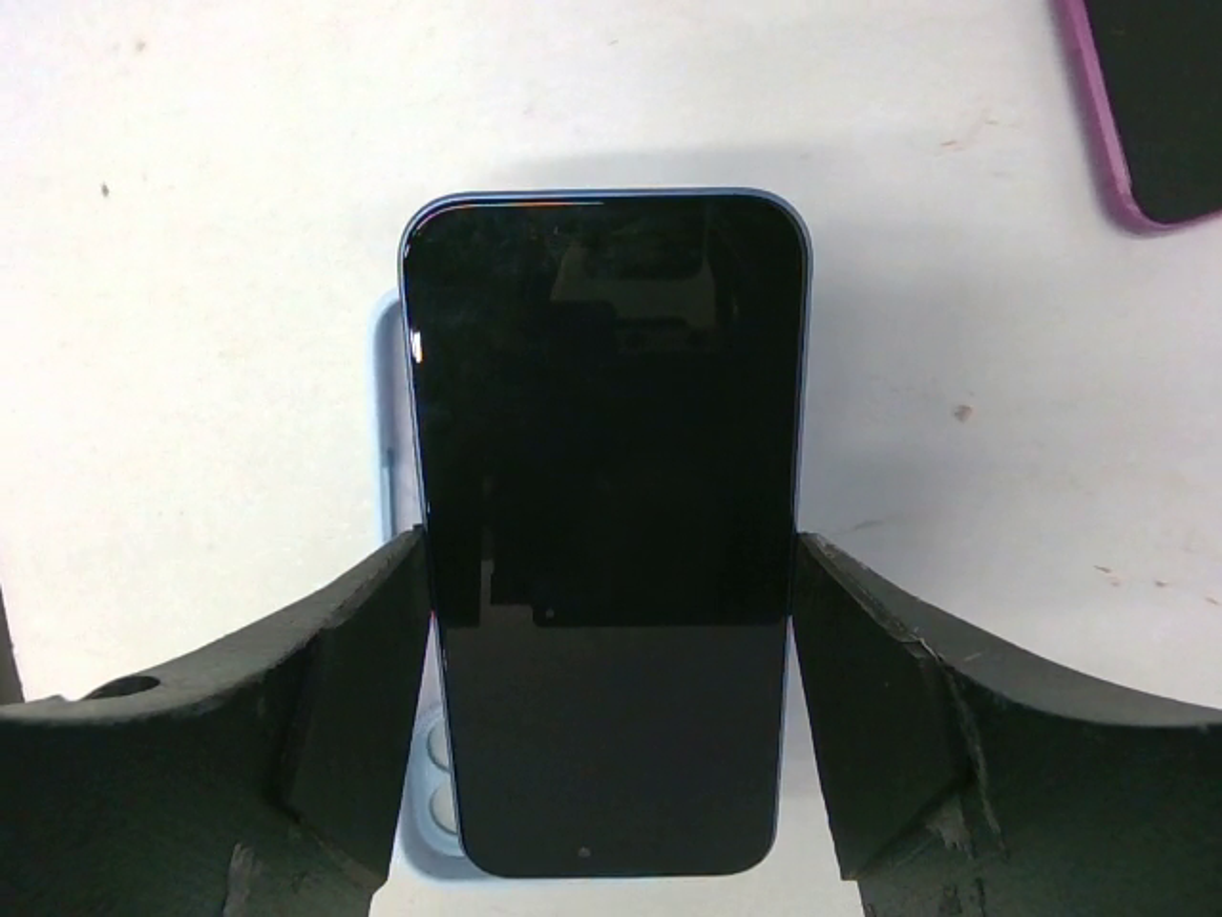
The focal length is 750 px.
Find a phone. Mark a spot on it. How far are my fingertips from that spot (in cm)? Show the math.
Where the fingertips would meet: at (613, 548), depth ≈ 14.9 cm
Phone: at (604, 342), depth ≈ 13.2 cm
Ahead = object depth - fingertip depth = 13.2 - 14.9 = -1.7 cm
Right of the fingertips ≈ -0.2 cm
Down from the fingertips ≈ -3.8 cm
Straight-line distance = sqrt(ahead^2 + right^2 + down^2) = sqrt((-1.7)^2 + (-0.2)^2 + (-3.8)^2) = 4.2 cm
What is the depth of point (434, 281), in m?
0.13
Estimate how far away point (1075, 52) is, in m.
0.18
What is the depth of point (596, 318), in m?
0.13
